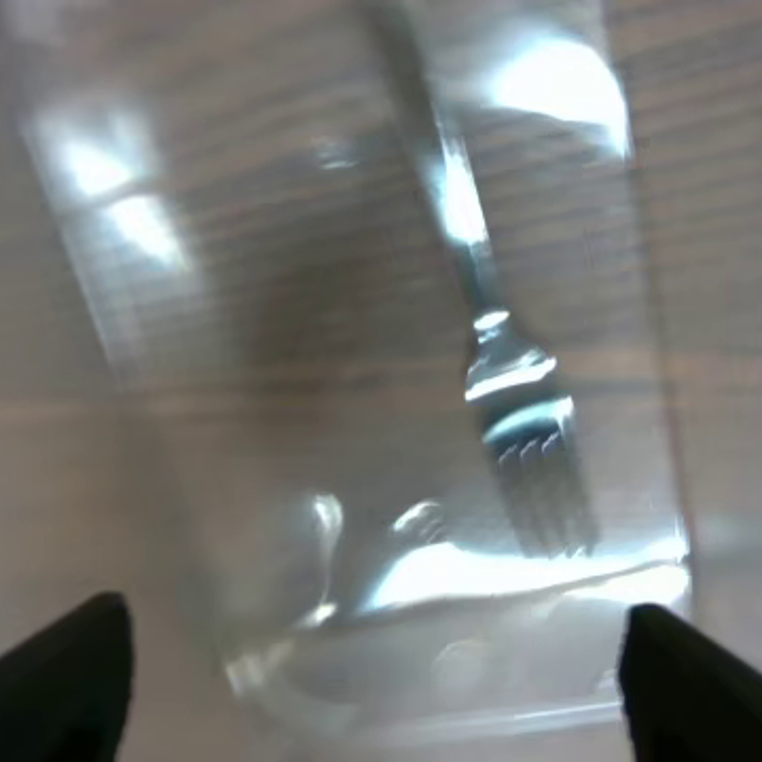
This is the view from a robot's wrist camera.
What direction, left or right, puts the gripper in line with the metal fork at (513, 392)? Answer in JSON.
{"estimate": "right"}

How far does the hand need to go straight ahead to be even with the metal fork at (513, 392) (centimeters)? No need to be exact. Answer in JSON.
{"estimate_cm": 11}

